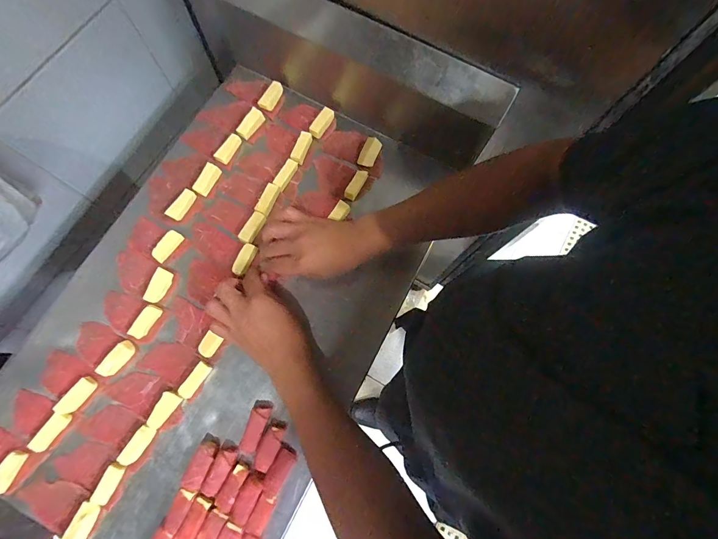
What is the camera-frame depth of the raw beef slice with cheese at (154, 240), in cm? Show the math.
Edge pixels: (134, 225), (177, 249)
Physical size parallel to the image plane ≈ 7.0 cm
Apparent size = √((177 - 134)² + (249 - 225)²) = 49 px
Focal length ≈ 360 px
Distance = focal length · physical size / apparent size = 360 · 7.0 / 49 = 51.4 cm
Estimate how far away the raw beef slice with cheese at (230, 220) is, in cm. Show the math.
Edge pixels: (211, 203), (260, 231)
Physical size parallel to the image plane ≈ 8.3 cm
Apparent size = √((260 - 211)² + (231 - 203)²) = 56 px
Distance = focal length · physical size / apparent size = 360 · 8.3 / 56 = 53.4 cm
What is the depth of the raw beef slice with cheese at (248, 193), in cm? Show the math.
Edge pixels: (224, 179), (274, 203)
Physical size parallel to the image plane ≈ 8.3 cm
Apparent size = √((274 - 224)² + (203 - 179)²) = 55 px
Distance = focal length · physical size / apparent size = 360 · 8.3 / 55 = 54.3 cm
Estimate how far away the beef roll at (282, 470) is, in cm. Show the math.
Edge pixels: (291, 448), (265, 495)
Physical size parallel to the image plane ≈ 6.6 cm
Apparent size = √((291 - 265)² + (495 - 448)²) = 54 px
Distance = focal length · physical size / apparent size = 360 · 6.6 / 54 = 44.0 cm
